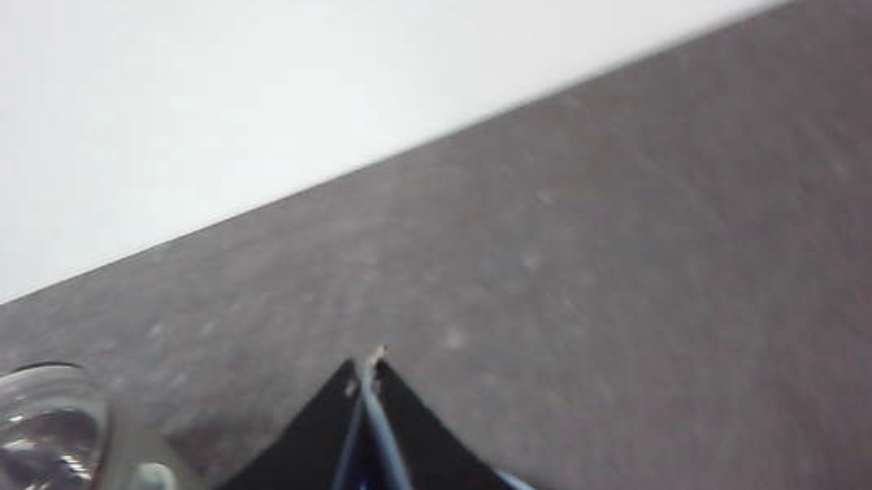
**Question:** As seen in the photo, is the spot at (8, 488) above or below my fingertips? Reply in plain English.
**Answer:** In the photo, the spot at (8, 488) is below the fingertips.

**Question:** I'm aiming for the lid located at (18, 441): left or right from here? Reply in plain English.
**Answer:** With respect to the fingers, the lid located at (18, 441) is located on the left.

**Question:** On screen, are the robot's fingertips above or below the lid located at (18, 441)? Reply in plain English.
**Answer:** The robot's fingertips appear above the lid located at (18, 441) in the photo.

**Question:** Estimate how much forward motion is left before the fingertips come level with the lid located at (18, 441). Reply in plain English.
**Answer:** The along-axis distance from the fingertips to the lid located at (18, 441) works out to 29.1 centimeters.

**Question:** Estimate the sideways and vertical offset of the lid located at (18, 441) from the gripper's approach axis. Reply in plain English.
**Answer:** The alignment correction needed for the lid located at (18, 441) in the gripper frame is 22.8 centimeters left and 23.1 centimeters down.

